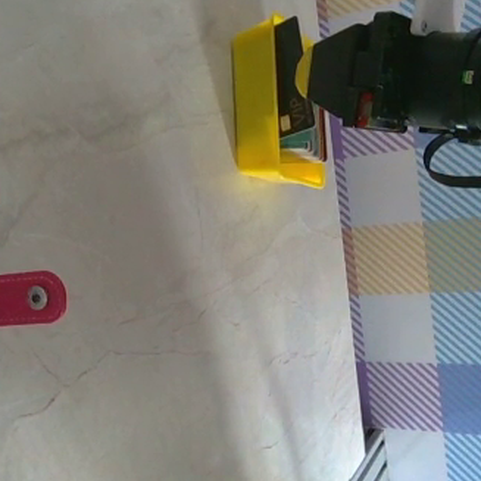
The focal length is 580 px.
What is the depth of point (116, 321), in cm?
32.4
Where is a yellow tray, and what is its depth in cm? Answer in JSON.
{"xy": [261, 158], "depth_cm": 44.5}
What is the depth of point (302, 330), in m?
0.544
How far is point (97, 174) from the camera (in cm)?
31.9
